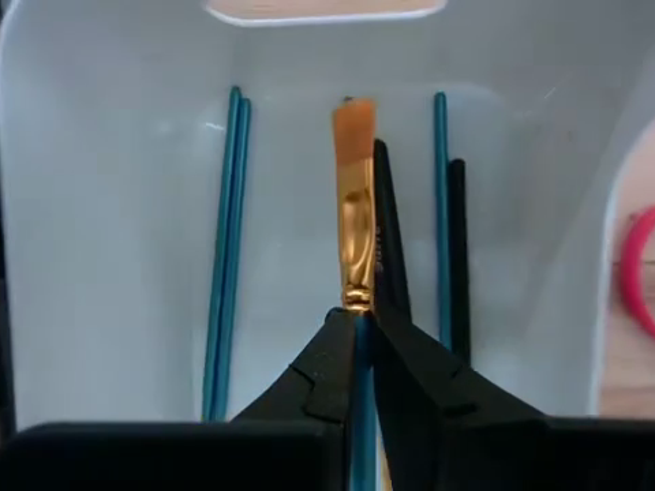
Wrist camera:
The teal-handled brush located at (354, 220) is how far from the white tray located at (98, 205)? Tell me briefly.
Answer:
Best guess: 0.087 metres.
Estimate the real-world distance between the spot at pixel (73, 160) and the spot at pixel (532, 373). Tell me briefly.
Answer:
Roughly 0.170 metres in a straight line.
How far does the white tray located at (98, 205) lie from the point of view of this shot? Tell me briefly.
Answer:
0.141 metres or so.
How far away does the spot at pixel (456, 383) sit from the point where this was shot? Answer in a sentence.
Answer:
The camera is 0.068 metres from the spot at pixel (456, 383).
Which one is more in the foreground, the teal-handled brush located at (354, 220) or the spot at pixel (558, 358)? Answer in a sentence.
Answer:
It's the teal-handled brush located at (354, 220).
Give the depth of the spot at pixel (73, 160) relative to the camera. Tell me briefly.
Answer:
Estimated at 0.131 metres.
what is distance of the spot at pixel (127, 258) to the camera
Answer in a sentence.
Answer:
Its depth is about 0.161 metres.
